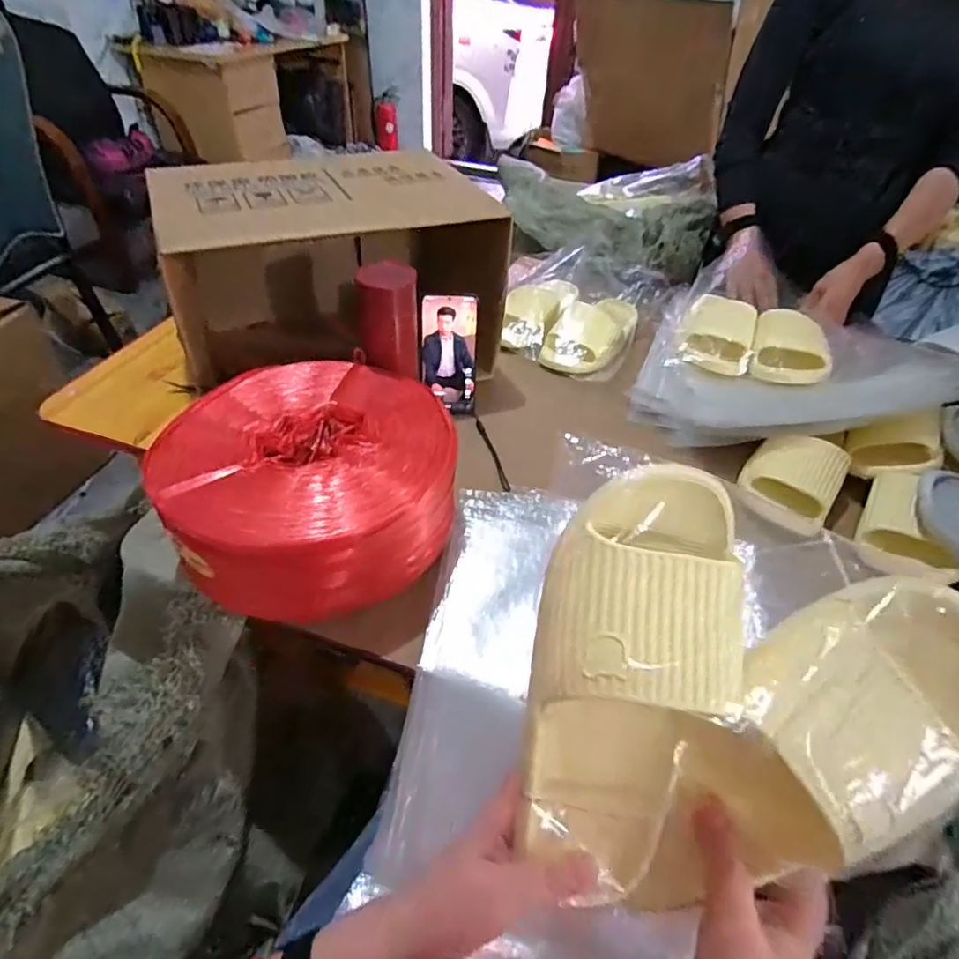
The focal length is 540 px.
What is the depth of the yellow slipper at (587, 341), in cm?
92.2
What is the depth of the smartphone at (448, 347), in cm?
74.1
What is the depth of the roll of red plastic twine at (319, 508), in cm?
58.5
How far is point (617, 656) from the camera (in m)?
0.258
